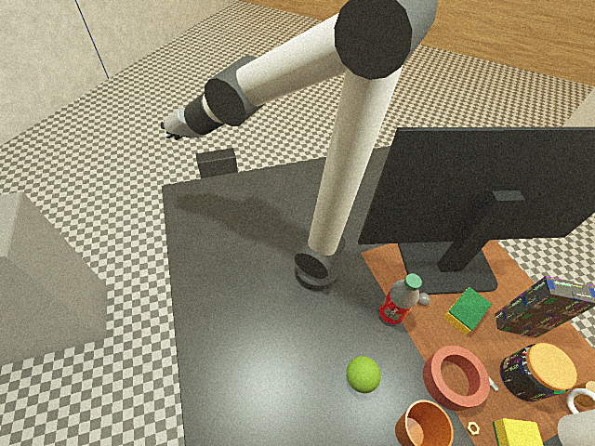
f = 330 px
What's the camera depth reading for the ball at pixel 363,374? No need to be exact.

62 centimetres

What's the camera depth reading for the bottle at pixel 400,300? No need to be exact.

65 centimetres

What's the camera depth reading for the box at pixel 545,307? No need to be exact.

64 centimetres

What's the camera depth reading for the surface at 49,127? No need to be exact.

224 centimetres

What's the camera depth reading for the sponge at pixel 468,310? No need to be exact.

74 centimetres

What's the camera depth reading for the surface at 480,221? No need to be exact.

67 centimetres

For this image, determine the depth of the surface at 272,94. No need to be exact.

49 centimetres

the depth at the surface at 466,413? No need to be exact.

65 centimetres

